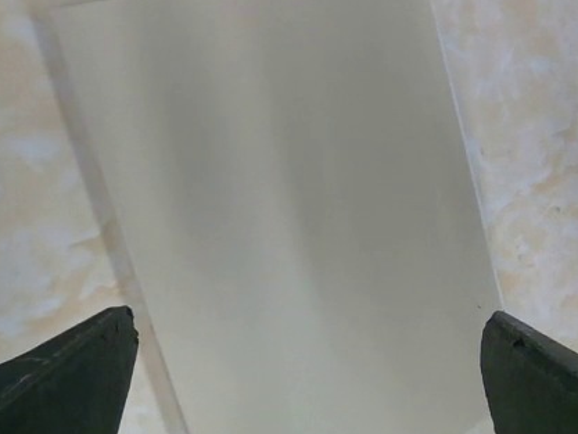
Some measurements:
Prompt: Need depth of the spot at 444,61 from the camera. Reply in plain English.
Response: Relative to the camera, the spot at 444,61 sits at a depth of 0.411 metres.

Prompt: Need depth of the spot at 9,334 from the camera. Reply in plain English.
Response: Relative to the camera, the spot at 9,334 sits at a depth of 0.302 metres.

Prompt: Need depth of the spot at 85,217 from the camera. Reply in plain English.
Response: Relative to the camera, the spot at 85,217 sits at a depth of 0.319 metres.

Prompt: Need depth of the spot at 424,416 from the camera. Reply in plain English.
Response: Relative to the camera, the spot at 424,416 sits at a depth of 0.397 metres.

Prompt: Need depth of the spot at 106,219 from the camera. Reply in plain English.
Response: Relative to the camera, the spot at 106,219 sits at a depth of 0.322 metres.

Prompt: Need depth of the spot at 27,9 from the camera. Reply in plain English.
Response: Relative to the camera, the spot at 27,9 sits at a depth of 0.311 metres.

